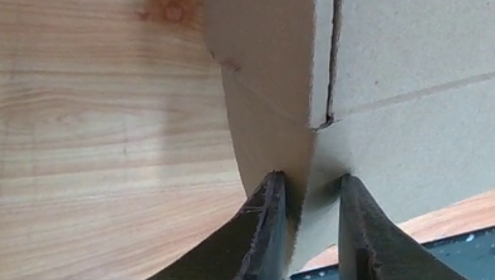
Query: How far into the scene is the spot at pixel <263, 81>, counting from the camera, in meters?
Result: The spot at pixel <263, 81> sits about 0.138 meters away.
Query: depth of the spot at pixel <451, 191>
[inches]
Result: The depth is 6.9 inches.
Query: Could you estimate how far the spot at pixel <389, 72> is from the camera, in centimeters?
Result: I'd estimate 12.8 centimeters.
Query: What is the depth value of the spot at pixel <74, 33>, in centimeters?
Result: Somewhere near 15.1 centimeters.
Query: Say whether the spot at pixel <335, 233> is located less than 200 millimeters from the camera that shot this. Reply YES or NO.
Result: YES.
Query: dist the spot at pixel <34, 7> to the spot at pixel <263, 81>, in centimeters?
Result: ~6.1 centimeters
